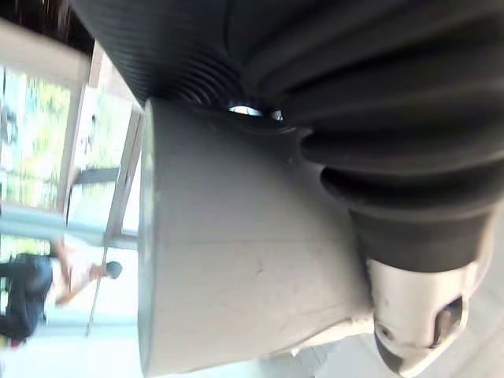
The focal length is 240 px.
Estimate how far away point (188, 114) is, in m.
0.074
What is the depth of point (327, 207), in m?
0.075
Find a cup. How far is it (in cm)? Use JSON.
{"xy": [236, 259], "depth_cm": 6.1}
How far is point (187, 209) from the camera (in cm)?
6.1
